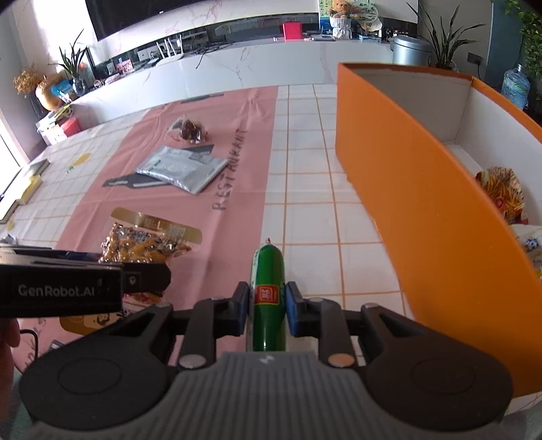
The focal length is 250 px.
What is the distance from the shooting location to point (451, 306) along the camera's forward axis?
120 mm

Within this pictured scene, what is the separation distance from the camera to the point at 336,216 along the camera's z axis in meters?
0.237

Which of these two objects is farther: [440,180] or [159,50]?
[159,50]

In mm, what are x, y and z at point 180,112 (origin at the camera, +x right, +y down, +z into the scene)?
(-171, -226, 440)

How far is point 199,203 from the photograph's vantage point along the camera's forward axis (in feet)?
0.887

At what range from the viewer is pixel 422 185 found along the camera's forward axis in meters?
0.135

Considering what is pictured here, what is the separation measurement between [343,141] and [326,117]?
125 millimetres

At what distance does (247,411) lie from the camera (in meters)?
0.041

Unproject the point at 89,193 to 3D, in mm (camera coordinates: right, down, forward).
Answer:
(-281, -56, 326)

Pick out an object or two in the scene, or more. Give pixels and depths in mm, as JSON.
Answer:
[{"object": "orange box", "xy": [407, 176], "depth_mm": 152}, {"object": "green sausage stick", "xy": [267, 285], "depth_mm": 130}]

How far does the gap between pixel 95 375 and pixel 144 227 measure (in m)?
0.158

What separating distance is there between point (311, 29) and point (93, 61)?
5.897ft

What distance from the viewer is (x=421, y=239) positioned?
0.488 feet

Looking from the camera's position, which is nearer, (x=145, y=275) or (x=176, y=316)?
(x=176, y=316)

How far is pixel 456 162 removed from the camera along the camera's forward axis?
0.326ft

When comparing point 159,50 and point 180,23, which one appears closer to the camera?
point 180,23

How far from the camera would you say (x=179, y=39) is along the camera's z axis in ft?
4.462

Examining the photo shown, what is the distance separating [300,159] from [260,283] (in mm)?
204
